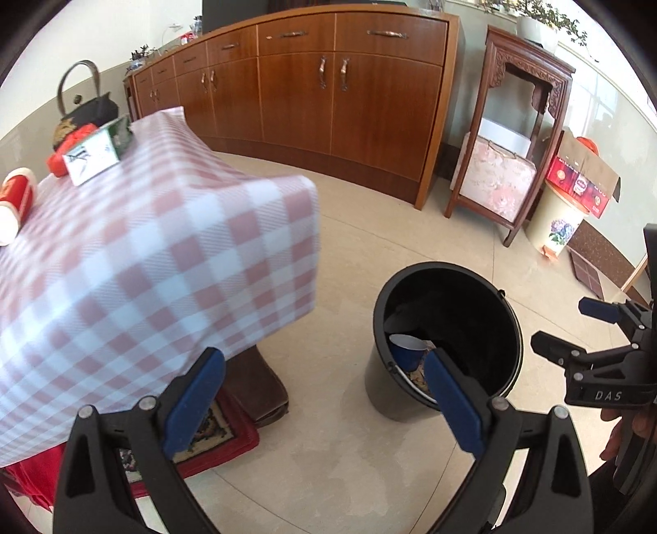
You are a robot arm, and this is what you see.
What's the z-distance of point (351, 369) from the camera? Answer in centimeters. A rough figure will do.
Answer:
50
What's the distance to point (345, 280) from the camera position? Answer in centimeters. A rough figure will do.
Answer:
66
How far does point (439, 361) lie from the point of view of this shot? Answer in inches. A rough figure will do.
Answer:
4
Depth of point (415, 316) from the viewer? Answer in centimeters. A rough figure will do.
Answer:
46
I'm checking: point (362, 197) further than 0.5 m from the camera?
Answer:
yes
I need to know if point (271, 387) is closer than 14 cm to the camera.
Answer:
no
